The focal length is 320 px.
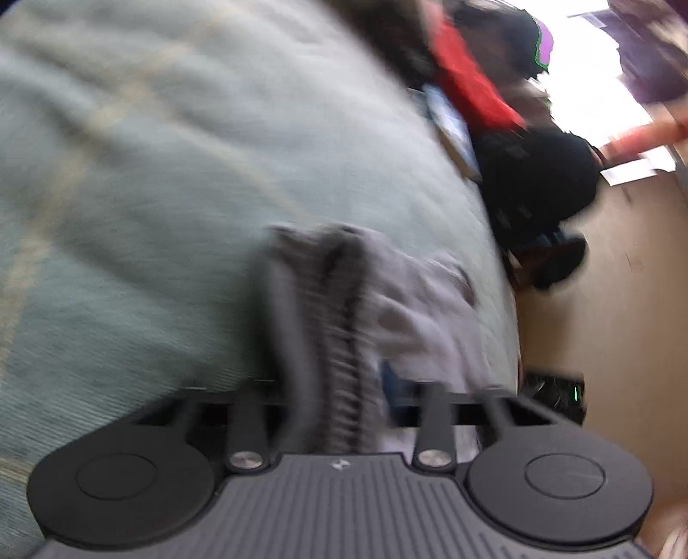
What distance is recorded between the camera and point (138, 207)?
88 mm

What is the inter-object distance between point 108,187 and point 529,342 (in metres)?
1.987

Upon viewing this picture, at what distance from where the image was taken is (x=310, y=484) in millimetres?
54

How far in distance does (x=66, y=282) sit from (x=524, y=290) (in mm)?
2012

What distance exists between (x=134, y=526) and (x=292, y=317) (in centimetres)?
8.3

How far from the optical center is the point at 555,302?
1.607 meters

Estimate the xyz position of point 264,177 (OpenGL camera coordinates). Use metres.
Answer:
(-0.036, 0.054, -0.144)

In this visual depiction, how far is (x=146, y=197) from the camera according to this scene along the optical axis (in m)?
0.091

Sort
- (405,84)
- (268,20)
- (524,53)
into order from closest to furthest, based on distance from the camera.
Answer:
(268,20)
(405,84)
(524,53)

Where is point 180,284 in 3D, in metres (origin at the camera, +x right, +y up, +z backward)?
(-0.053, 0.002, -0.098)

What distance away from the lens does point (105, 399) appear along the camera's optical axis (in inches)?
2.71

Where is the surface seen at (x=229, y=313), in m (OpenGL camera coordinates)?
(-0.040, -0.008, -0.111)

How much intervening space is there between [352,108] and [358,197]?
112 millimetres

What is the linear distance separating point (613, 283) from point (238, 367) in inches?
81.70

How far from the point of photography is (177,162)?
4.08 inches

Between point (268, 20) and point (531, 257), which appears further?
point (531, 257)

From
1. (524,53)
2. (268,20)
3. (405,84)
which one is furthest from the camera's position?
(524,53)

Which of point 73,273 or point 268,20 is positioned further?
point 268,20

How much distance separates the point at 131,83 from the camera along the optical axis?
0.289 ft

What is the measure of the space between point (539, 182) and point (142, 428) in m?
0.983

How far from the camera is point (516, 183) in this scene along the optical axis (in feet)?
2.539

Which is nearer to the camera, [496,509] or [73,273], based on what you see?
[496,509]

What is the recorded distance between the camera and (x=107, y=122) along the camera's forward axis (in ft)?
0.260
